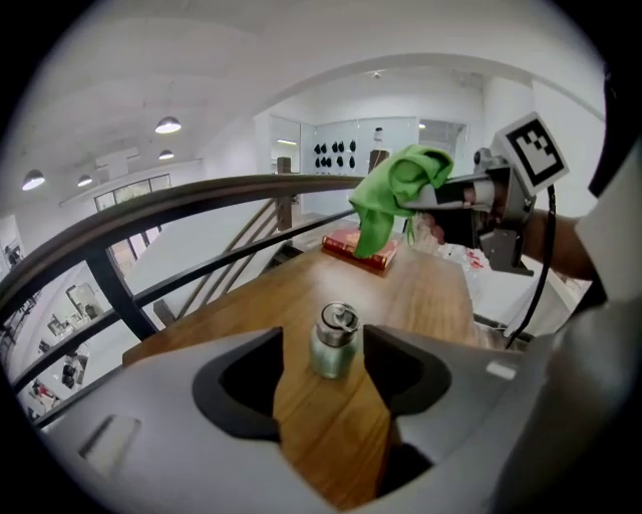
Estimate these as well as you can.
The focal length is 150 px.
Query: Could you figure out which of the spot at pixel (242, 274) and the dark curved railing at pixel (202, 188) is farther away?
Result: I'd go with the spot at pixel (242, 274).
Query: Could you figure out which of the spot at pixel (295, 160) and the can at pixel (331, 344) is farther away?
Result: I'd go with the spot at pixel (295, 160).
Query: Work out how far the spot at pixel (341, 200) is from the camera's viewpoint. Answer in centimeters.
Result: That's 343.8 cm.
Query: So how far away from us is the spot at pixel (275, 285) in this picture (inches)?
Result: The depth is 16.1 in.
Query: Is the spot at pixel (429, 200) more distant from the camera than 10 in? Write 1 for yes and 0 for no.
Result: 0
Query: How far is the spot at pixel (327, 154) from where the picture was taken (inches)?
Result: Roughly 130.0 in.
